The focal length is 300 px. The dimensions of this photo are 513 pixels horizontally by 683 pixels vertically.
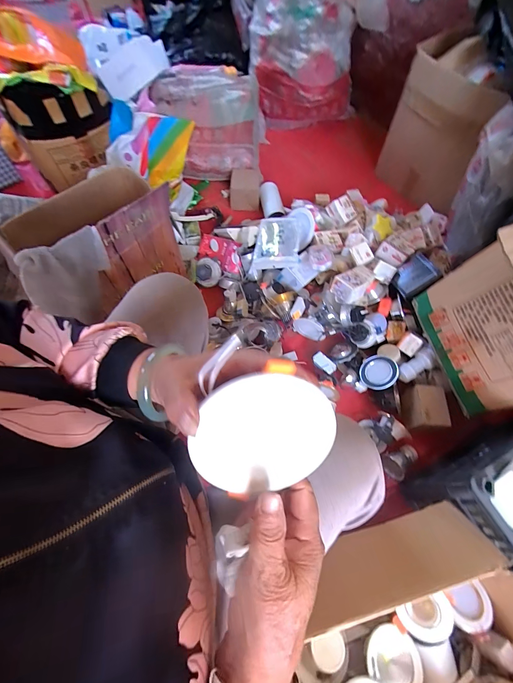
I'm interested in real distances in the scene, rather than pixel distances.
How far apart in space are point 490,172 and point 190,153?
3.305ft

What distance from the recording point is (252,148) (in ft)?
3.650

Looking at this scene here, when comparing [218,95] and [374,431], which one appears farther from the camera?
[218,95]

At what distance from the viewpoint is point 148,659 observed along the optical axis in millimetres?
168

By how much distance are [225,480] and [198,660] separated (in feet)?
0.355

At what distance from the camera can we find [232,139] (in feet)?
3.738

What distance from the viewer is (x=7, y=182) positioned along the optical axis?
1.319 metres

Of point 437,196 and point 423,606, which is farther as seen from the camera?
point 437,196

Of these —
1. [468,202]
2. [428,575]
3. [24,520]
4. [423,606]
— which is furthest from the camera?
[468,202]

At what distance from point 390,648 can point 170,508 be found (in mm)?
580

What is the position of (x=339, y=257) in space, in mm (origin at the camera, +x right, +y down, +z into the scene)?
(254, -258, 916)

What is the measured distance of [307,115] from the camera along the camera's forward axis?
4.282 ft

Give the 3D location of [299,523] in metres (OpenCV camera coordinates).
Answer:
(0.031, 0.135, 0.222)

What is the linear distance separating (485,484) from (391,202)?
1171 mm

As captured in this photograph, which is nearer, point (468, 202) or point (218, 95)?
point (468, 202)

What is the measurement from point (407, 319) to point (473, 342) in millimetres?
232

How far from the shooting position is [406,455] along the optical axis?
75.4cm

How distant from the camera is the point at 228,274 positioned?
1007 millimetres

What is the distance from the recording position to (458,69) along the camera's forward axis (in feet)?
2.935

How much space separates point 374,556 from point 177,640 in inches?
17.60

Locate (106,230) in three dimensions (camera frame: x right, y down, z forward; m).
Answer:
(-0.281, -0.208, 0.560)

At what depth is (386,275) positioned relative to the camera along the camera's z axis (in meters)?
0.876

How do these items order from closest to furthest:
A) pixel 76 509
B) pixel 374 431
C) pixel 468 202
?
pixel 76 509, pixel 374 431, pixel 468 202
